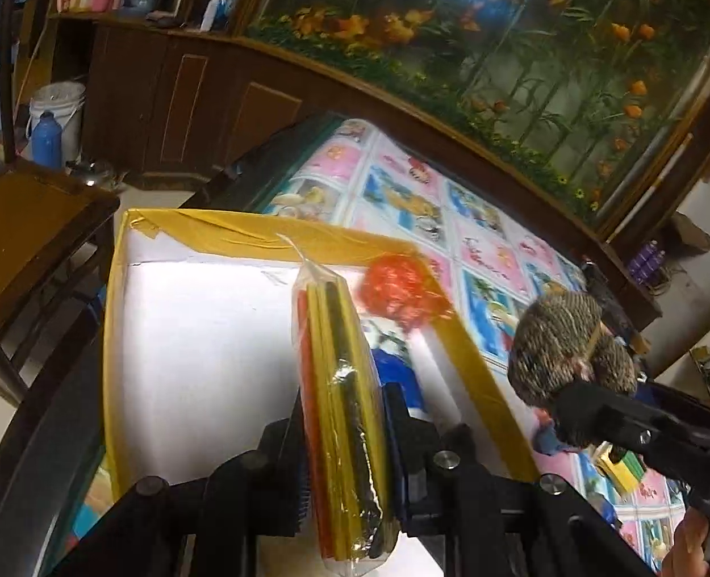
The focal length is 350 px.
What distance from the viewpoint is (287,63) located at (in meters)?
1.099

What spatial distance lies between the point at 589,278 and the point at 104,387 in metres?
0.861

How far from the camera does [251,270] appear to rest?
0.799 feet

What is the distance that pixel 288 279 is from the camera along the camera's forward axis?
0.256 meters

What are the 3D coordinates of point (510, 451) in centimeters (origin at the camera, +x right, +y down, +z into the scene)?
(11.0, 11.4, 20.9)

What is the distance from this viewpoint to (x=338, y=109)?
1.206m

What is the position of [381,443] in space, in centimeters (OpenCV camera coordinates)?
(0.7, 4.1, 8.6)

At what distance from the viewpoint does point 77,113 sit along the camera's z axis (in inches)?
41.54

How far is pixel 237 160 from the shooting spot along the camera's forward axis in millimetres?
383

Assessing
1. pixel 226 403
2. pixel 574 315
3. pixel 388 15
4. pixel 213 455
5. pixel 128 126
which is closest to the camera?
pixel 574 315

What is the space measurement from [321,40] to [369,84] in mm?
261

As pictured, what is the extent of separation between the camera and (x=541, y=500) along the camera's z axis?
0.057m

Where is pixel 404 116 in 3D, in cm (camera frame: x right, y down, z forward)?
(18.5, -64.8, 119.1)

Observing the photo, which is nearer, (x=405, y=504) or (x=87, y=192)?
(x=405, y=504)

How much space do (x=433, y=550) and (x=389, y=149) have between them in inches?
23.59

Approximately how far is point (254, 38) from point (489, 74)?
3.055 feet

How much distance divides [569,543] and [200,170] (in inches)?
65.74

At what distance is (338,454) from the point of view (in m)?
0.080

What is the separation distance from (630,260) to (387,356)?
5.880 ft

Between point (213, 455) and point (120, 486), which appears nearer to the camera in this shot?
point (120, 486)

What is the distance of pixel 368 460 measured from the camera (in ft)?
0.263

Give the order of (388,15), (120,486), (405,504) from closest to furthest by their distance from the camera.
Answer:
(405,504) < (120,486) < (388,15)

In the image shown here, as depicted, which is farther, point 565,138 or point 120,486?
point 565,138
